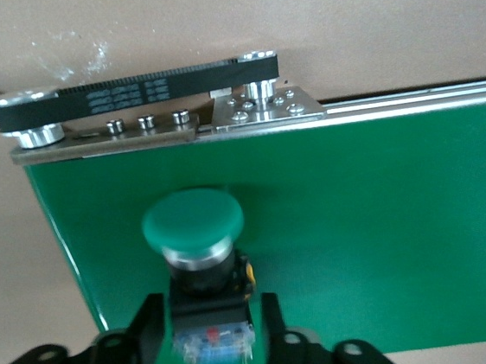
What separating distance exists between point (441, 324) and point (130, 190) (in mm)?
186

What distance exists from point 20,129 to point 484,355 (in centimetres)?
41.4

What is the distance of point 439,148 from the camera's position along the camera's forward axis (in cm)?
14.7

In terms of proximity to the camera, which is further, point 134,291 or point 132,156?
point 134,291

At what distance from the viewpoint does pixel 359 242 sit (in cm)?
16.4

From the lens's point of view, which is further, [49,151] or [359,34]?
[359,34]

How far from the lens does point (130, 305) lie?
174mm

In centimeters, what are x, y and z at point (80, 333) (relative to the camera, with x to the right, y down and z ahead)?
(-13.6, 12.7, 27.4)

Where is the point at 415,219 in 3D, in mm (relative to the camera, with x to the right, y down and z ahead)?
(82, 18, 161)

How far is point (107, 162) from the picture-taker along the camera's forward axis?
139 mm

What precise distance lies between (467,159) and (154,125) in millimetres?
139

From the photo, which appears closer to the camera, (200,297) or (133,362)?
(133,362)

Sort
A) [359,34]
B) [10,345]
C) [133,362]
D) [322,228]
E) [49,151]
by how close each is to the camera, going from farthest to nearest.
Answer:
[10,345], [359,34], [322,228], [49,151], [133,362]

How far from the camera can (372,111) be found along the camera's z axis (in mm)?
140

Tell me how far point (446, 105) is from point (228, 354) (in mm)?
143

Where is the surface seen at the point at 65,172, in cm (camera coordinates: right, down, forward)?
(-7.6, -0.4, 14.0)

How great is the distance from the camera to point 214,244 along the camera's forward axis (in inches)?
5.09

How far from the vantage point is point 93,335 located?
10.85 inches

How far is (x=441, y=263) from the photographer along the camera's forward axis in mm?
174

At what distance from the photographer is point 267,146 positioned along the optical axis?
14.1 cm

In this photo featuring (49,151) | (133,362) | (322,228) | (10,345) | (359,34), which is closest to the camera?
(133,362)

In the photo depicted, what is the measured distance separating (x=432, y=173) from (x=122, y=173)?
137 millimetres

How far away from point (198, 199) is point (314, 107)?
0.210ft
